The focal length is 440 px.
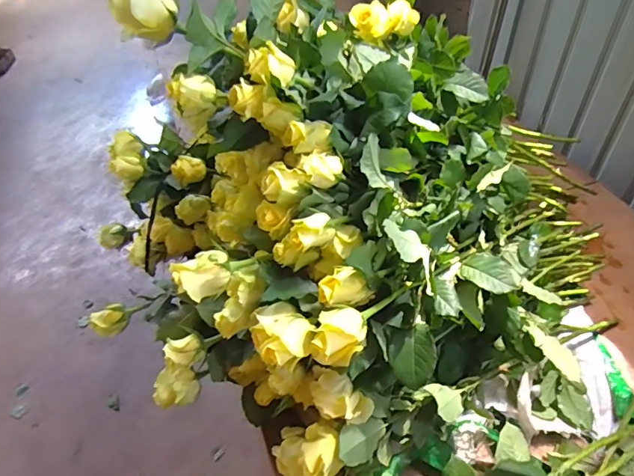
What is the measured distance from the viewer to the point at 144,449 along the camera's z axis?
1.359 metres

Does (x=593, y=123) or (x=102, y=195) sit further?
(x=102, y=195)

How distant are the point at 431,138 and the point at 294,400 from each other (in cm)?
36.4

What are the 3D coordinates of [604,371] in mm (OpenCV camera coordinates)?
(446, 207, 654)

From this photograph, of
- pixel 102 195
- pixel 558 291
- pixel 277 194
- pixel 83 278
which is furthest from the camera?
pixel 102 195

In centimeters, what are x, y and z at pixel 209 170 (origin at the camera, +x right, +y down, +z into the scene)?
(-18.2, -11.6, 77.6)

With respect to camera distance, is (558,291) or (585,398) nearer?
(585,398)

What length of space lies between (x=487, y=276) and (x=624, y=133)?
2.762 feet

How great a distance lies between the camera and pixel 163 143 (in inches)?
31.81

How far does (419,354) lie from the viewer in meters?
0.446

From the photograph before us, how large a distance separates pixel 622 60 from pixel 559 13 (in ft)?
0.766

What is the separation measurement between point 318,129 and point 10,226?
88.15 inches

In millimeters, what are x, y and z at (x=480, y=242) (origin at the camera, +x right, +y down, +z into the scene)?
(223, 7, 588)

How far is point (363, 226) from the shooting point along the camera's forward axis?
485mm

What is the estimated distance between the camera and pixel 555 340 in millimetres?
532

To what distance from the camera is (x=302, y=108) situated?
1.633 ft

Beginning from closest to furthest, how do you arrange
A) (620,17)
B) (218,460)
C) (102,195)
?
(620,17), (218,460), (102,195)

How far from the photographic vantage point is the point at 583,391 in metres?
0.600

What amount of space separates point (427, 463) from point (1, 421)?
4.719 ft

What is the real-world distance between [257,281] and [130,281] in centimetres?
151.9

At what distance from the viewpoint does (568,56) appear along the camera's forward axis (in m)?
1.148

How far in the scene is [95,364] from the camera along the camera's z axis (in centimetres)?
155.4
